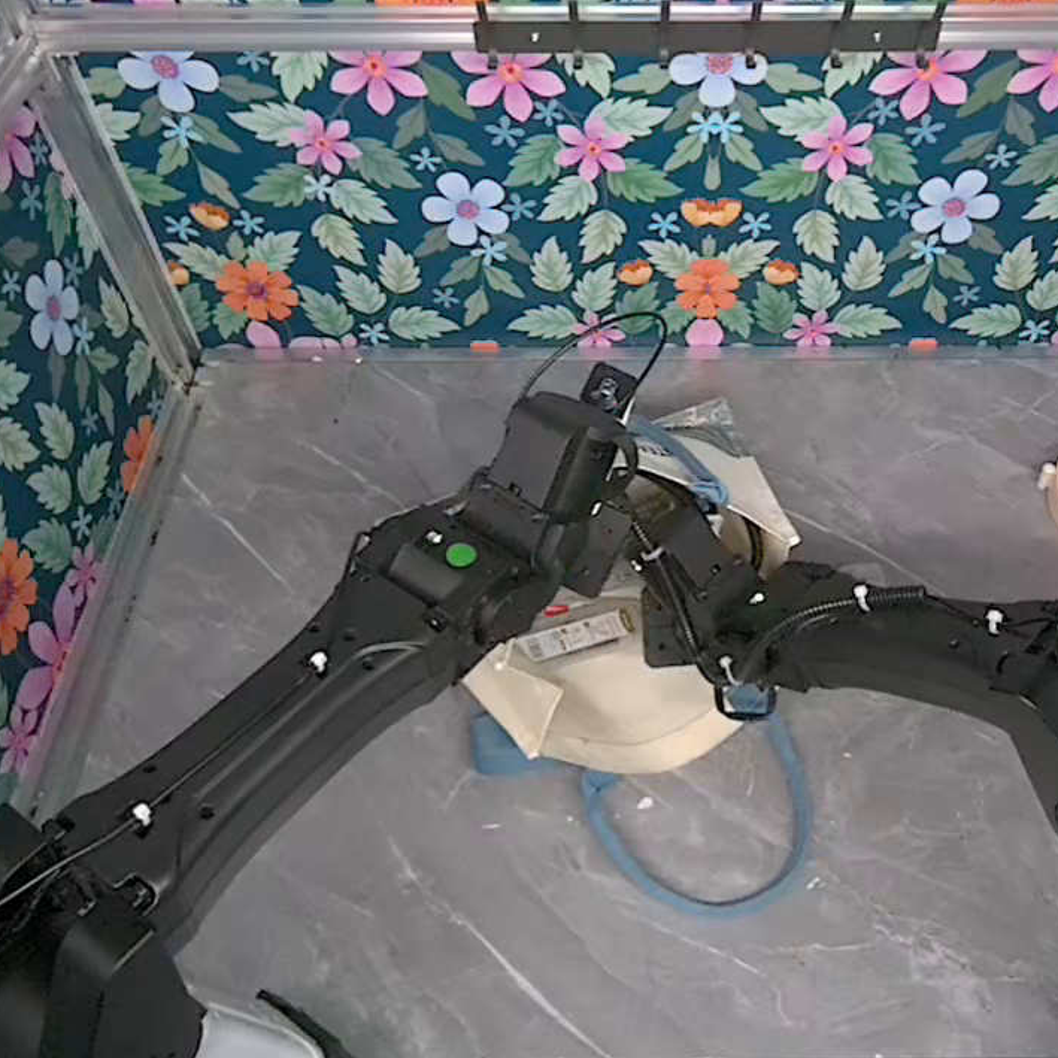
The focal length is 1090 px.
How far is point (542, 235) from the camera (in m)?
1.155
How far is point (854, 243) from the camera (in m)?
1.159
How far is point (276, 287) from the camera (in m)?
1.207
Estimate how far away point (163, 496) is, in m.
1.142
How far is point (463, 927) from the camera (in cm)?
85.3
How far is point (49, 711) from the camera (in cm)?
102.6
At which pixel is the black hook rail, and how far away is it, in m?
(576, 39), 0.940 m
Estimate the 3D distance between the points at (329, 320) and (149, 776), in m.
0.846
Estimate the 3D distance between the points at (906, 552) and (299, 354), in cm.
71.8
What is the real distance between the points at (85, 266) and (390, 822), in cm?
63.4
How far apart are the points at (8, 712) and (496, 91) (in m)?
0.710
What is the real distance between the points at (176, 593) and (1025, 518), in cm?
83.5
